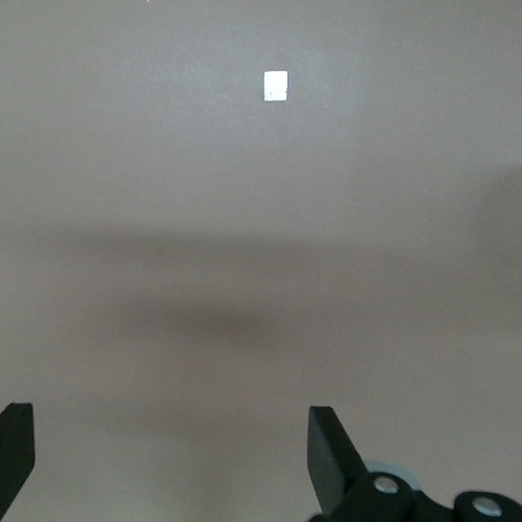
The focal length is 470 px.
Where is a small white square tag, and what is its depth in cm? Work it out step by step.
Pixel: (277, 85)
Opposite edges: (276, 71), (276, 101)
Span in pixels = 101 - 71 = 30 px
Actual span ≈ 3.1 cm
Distance = focal length * actual span / span in pixels = 470 * 3.1 / 30 = 48.6 cm
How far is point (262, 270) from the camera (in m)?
0.540
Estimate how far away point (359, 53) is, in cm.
48.9
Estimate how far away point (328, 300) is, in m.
0.544
